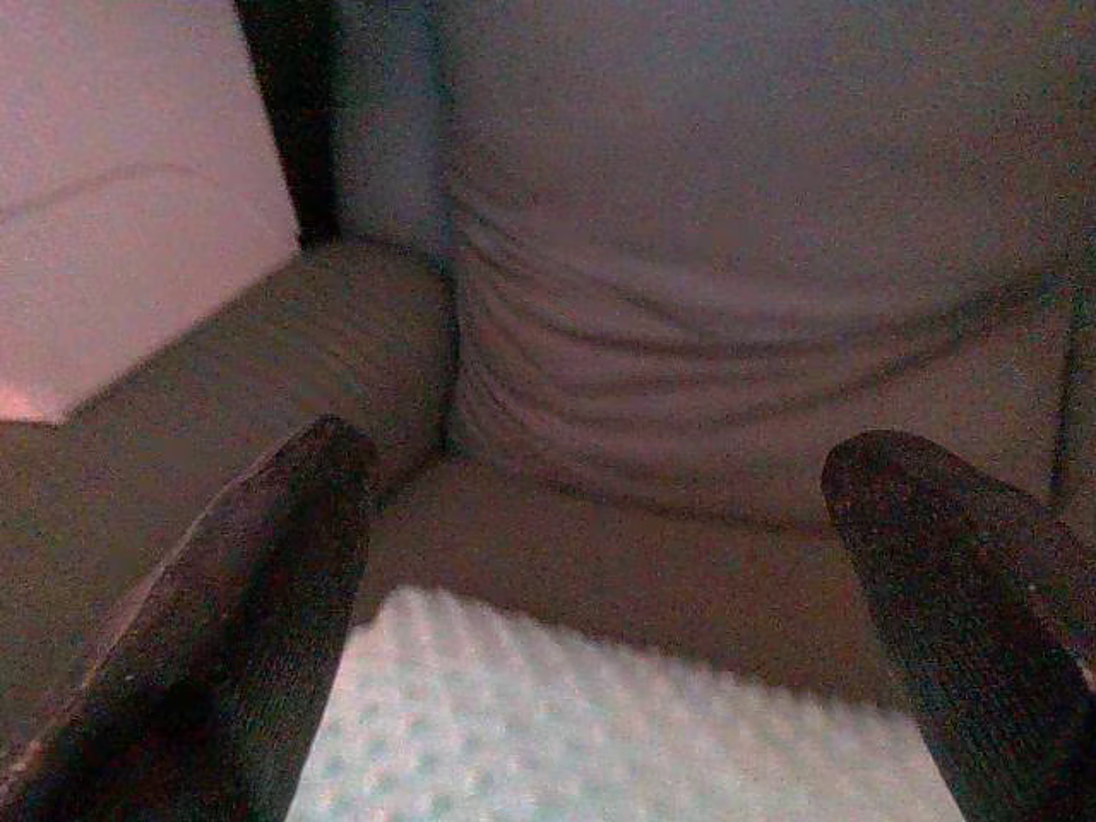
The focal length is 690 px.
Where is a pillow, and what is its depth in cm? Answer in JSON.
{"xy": [759, 232], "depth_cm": 48.6}
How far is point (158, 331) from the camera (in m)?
0.53
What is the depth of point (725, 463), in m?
0.53
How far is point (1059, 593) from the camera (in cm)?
6.2
